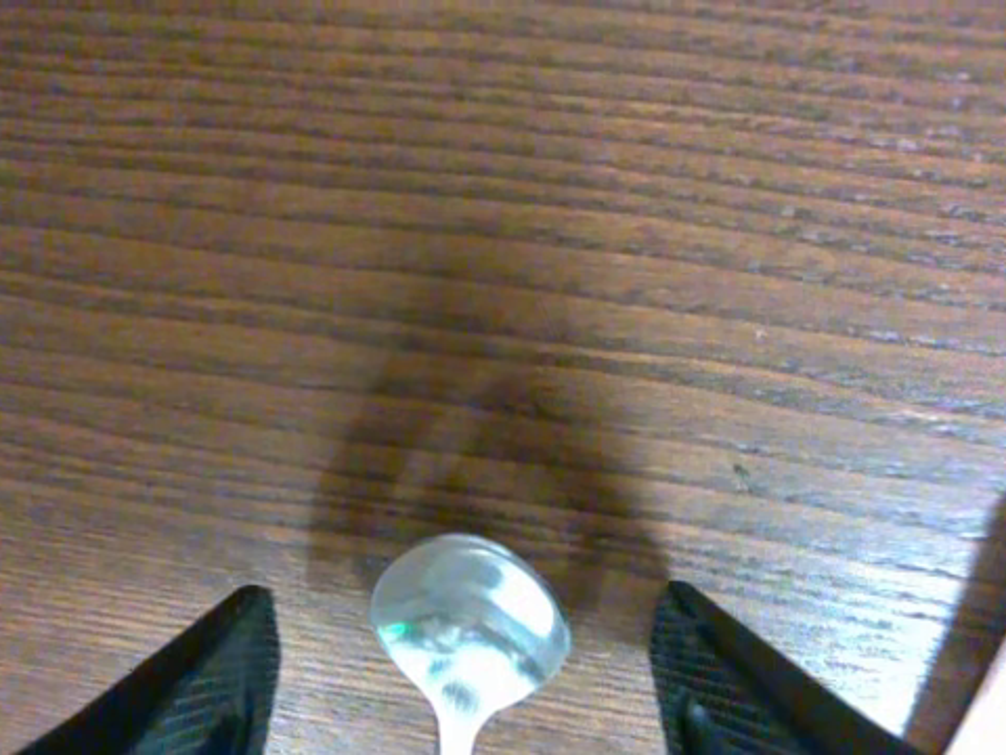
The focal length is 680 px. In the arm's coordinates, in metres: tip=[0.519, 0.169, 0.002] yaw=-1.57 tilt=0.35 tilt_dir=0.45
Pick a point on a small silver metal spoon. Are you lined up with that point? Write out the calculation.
Small silver metal spoon: at (468, 615)
Going straight down, the gripper lands at: (462, 619)
Error right in the picture ≈ 0.003 m
Error up in the picture ≈ 0.005 m
Picture right, in the arm's axes = (cos(yaw), sin(yaw)) = (cos(-1.57), sin(-1.57)) = (0.001, -1.000)
Picture up, in the arm's axes = (-sin(yaw), cos(yaw)) = (1.000, 0.001)
Move = error right * picture right + error up * picture up = 0.003 * (0.001, -1.000) + 0.005 * (1.000, 0.001) = (0.005, -0.003) m
Target = tip + move = (0.519, 0.169) + (0.005, -0.003) = (0.524, 0.166) m
Length of the move = sqrt(0.005^2 + (-0.003)^2) = 0.006 m
Lined up (within 0.02 m)? 0.006 < 0.02, so yes
